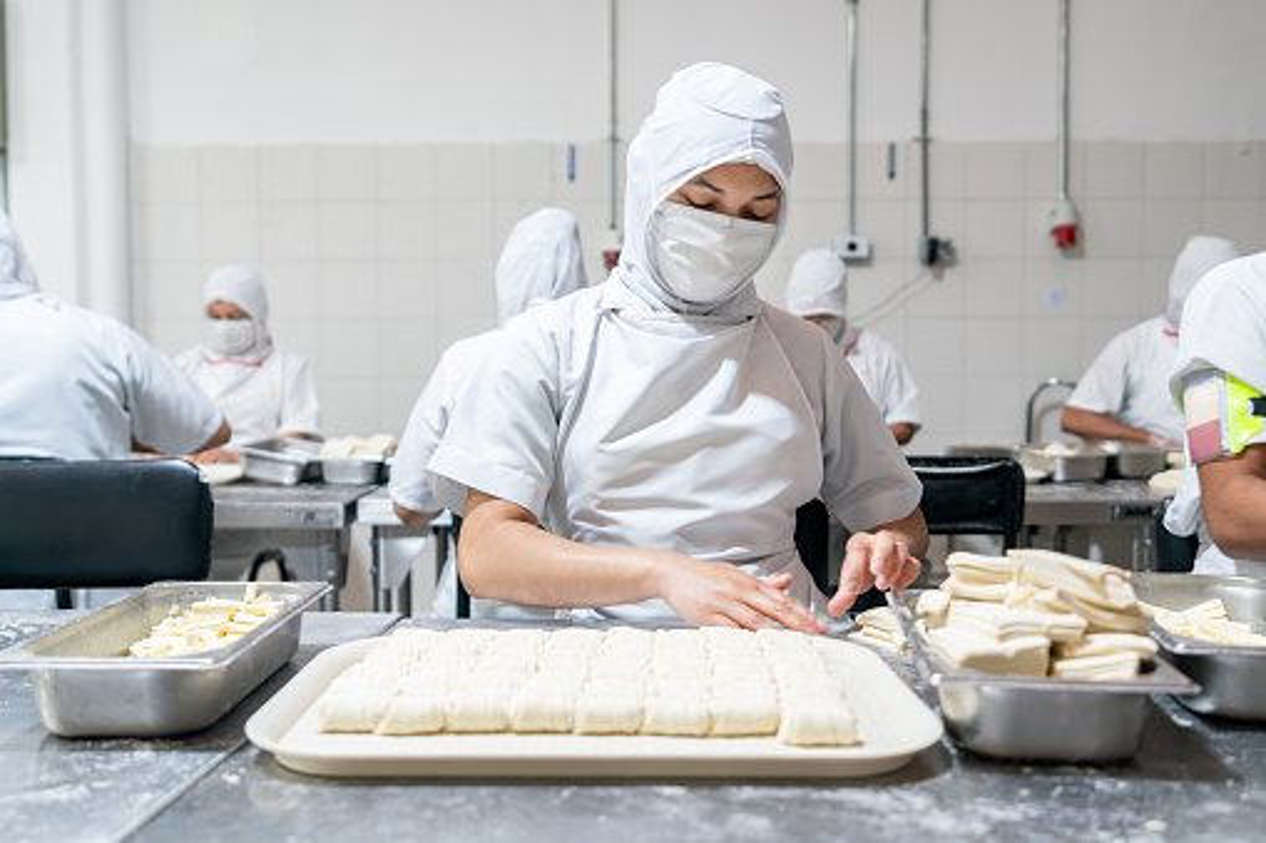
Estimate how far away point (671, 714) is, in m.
0.999
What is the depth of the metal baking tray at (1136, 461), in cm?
355.1
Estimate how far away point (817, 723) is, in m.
0.981
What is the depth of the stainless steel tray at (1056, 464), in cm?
350.2
